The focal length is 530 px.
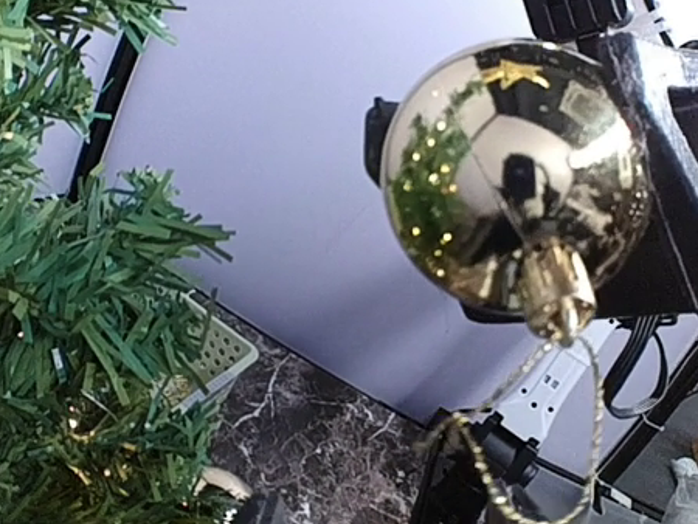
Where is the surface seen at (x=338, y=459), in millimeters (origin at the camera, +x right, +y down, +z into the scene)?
(-13, 232, 597)

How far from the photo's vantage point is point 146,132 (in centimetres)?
83.6

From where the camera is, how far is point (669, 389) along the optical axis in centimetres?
67.6

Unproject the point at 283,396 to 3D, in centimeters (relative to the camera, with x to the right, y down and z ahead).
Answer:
(-8.4, 17.1, 66.1)

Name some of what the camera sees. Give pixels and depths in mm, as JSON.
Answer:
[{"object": "gold ball", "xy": [512, 175], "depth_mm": 73}]

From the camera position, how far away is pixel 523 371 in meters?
0.528

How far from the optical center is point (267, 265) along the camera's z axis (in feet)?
2.705

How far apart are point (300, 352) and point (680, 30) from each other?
0.741m

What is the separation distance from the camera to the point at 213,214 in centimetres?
83.3

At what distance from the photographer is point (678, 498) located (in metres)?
0.649

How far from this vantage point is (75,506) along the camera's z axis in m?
0.127

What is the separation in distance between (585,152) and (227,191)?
0.784m

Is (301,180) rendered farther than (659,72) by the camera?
Yes

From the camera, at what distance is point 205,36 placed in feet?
2.515

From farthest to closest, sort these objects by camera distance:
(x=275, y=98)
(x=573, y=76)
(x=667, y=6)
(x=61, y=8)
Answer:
(x=275, y=98), (x=667, y=6), (x=61, y=8), (x=573, y=76)

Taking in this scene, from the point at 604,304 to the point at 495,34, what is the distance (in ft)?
2.039

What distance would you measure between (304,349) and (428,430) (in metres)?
0.232

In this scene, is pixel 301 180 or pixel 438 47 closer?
pixel 438 47
